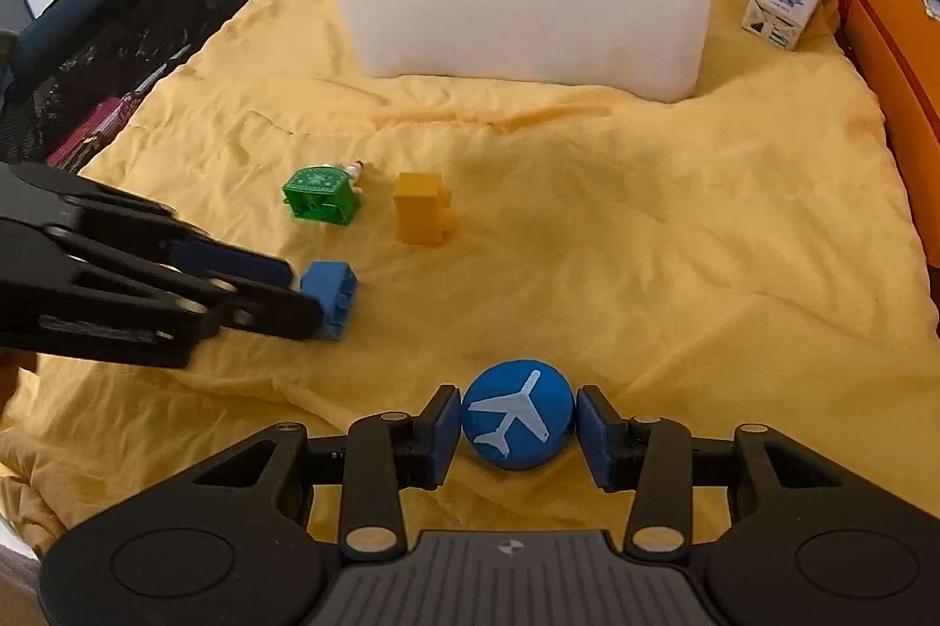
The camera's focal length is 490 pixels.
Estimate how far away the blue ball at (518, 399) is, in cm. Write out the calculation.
Actual size ~ 3.4 cm
Edge pixels: (518, 360), (518, 469)
Apparent size = 469 - 360 = 109 px
Depth = focal length * actual size / apparent size = 490 * 3.4 / 109 = 15.3 cm
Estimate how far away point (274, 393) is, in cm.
17.5
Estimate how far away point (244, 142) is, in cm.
28.3
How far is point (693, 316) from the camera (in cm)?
18.2
